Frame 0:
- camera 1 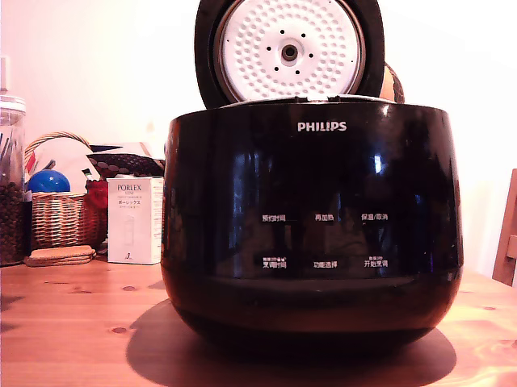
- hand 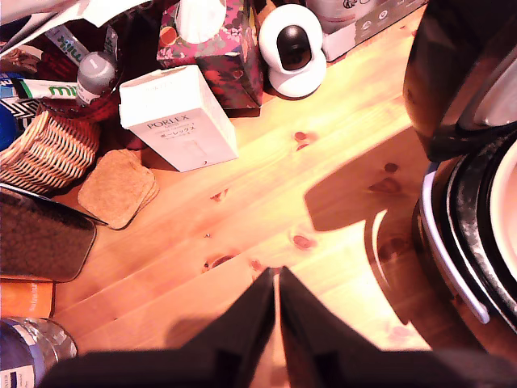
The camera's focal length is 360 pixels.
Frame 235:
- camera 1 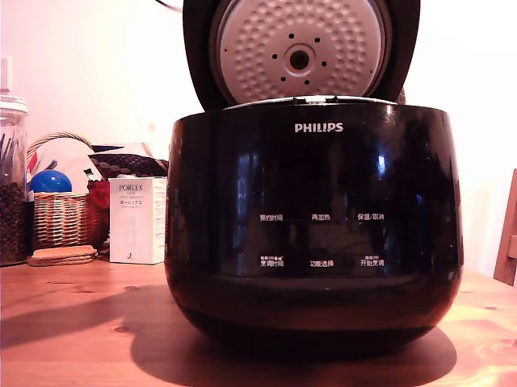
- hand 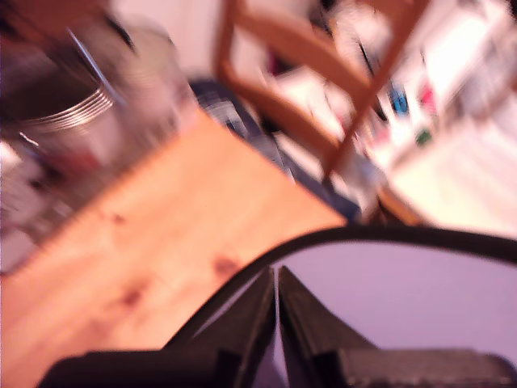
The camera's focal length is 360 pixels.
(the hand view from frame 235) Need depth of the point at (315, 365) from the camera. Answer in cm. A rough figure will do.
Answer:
around 7 centimeters
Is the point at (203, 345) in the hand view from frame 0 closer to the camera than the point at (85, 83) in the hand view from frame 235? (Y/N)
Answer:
Y
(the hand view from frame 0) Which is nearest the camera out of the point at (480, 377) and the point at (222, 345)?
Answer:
the point at (480, 377)
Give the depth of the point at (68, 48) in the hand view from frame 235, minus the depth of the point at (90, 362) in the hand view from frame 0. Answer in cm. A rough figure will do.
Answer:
33 centimeters
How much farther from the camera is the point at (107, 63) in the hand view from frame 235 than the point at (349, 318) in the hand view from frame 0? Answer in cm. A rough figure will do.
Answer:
10 centimeters
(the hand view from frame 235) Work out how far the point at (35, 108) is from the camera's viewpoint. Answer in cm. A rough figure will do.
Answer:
around 34 centimeters
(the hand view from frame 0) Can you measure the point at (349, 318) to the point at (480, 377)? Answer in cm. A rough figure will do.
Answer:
around 26 centimeters
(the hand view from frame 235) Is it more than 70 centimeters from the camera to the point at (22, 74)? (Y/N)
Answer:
N
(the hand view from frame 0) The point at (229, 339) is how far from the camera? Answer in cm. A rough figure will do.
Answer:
around 8 centimeters
